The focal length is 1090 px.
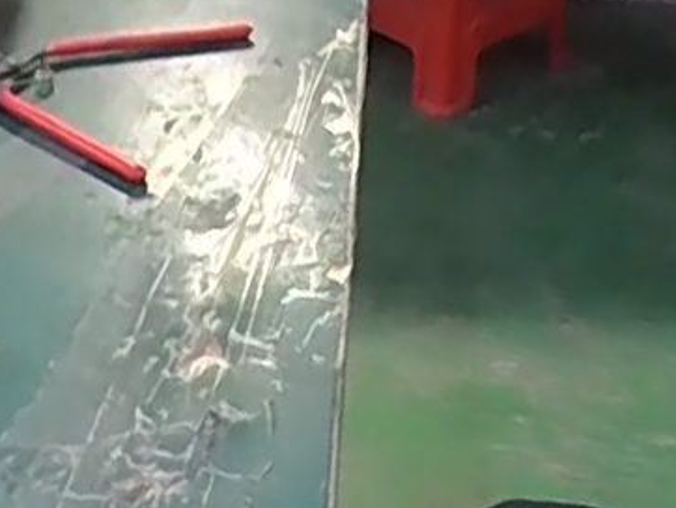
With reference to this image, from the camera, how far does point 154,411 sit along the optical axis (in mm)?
348

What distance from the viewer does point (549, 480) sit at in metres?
1.241

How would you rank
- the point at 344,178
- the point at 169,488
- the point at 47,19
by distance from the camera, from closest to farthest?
the point at 169,488 → the point at 344,178 → the point at 47,19

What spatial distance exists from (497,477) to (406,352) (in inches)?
7.99

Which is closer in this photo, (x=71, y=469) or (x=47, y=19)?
(x=71, y=469)

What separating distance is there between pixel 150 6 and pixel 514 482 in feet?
2.683

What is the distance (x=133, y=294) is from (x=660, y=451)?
100.8cm

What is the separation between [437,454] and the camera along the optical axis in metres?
1.259

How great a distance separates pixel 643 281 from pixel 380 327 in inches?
16.62

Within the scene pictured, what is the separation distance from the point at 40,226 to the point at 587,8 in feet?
6.381

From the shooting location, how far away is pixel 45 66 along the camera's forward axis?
20.83 inches

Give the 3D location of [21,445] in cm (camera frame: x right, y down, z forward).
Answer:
(-9.8, 5.9, 33.8)

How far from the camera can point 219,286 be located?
0.396m

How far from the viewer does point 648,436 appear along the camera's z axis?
1.286m

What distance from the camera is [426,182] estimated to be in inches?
63.32

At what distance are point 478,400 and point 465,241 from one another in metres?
0.296

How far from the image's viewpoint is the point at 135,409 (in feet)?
1.147

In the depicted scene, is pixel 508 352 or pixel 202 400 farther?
pixel 508 352

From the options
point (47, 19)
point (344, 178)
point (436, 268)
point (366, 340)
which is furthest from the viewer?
point (436, 268)

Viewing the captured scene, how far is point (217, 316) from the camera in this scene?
38.4 centimetres

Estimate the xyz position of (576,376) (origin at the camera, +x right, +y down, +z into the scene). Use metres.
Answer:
(0.301, 0.155, 1.370)

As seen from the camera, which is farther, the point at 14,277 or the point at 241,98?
the point at 241,98

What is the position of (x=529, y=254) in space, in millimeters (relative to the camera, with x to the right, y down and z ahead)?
(276, 1, 1569)
